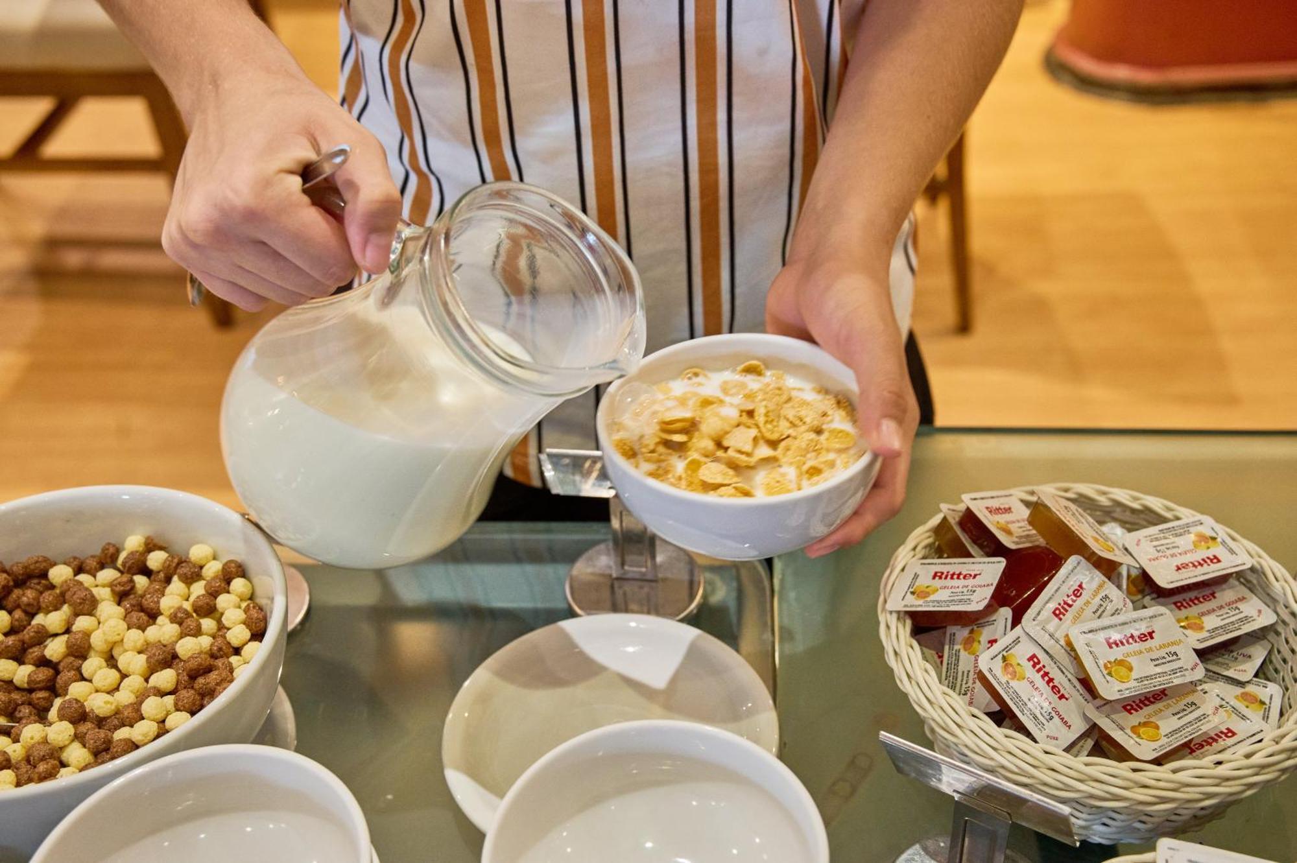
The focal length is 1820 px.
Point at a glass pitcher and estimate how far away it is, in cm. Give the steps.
Pixel: (427, 377)
Endpoints: (251, 513), (606, 237)
Apparent size = sqrt((606 - 251)^2 + (513 - 237)^2) = 450 px
Real size: about 20.4 cm
Depth = focal length * real size / apparent size = 1820 * 20.4 / 450 = 82.5 cm
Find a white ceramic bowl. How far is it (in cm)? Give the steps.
Pixel: (737, 512)
Endpoints: (643, 359), (814, 538)
Apparent size = sqrt((814 - 643)^2 + (538 - 359)^2) = 248 px
Real size: about 11.5 cm
Depth = focal length * real size / apparent size = 1820 * 11.5 / 248 = 84.4 cm
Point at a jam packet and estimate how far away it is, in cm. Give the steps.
Pixel: (1157, 718)
Endpoints: (1094, 723), (1227, 709)
Apparent size = sqrt((1227 - 1094)^2 + (723 - 709)^2) = 134 px
Real size: about 6.0 cm
Depth = focal length * real size / apparent size = 1820 * 6.0 / 134 = 81.5 cm
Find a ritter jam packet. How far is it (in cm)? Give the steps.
Pixel: (1135, 653)
Endpoints: (1075, 650), (1201, 661)
Apparent size = sqrt((1201 - 1075)^2 + (661 - 650)^2) = 126 px
Real size: about 5.8 cm
Depth = focal length * real size / apparent size = 1820 * 5.8 / 126 = 83.8 cm
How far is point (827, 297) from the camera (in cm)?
93.2
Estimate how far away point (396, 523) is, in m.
0.837
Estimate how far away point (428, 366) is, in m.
0.809
